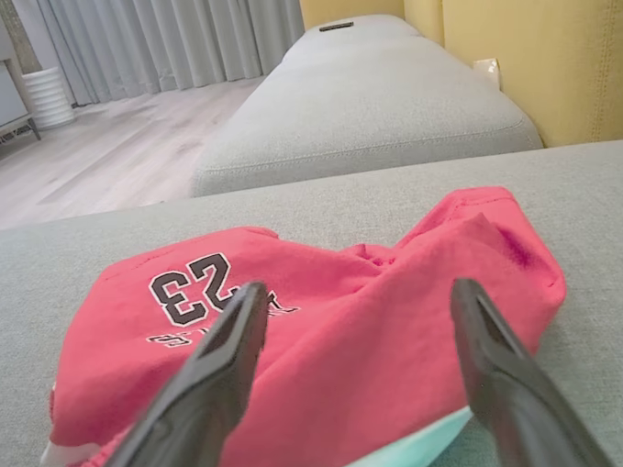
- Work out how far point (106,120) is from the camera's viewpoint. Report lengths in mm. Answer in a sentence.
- Point (106,120) has a depth from the camera of 3263 mm.
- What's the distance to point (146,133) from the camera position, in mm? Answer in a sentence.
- The range from the camera to point (146,133) is 2664 mm.
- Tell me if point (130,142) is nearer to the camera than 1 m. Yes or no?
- no
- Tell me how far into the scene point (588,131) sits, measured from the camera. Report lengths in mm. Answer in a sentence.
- The distance between the lens and point (588,131) is 591 mm.
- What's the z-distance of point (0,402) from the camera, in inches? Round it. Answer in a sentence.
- The z-distance from the camera to point (0,402) is 10 in.
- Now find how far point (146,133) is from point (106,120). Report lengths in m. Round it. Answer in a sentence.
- Point (146,133) lies at a distance from point (106,120) of about 0.79 m.
